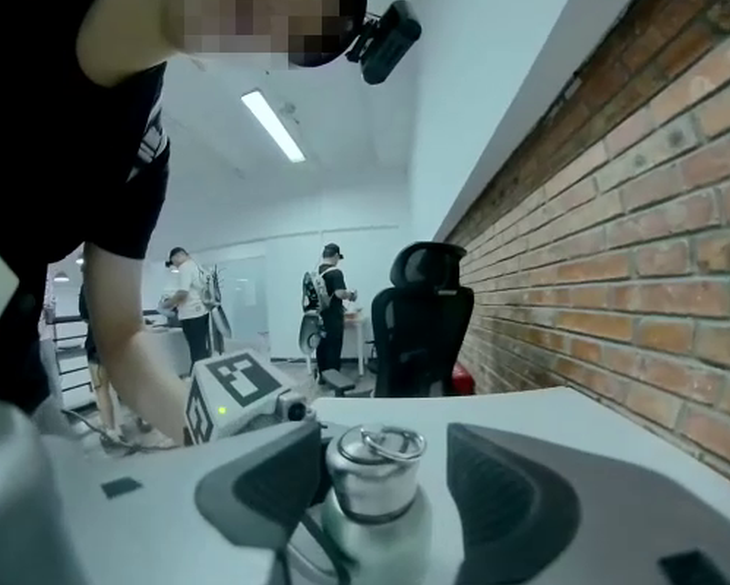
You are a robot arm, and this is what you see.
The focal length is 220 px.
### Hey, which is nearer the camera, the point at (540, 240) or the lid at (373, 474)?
The lid at (373, 474).

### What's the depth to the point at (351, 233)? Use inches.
127.8 inches.

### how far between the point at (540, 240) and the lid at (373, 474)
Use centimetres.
70.3 centimetres.

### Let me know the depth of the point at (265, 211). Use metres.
3.445 metres.

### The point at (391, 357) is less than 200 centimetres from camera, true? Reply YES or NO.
YES.

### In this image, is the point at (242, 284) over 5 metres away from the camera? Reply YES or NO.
NO.

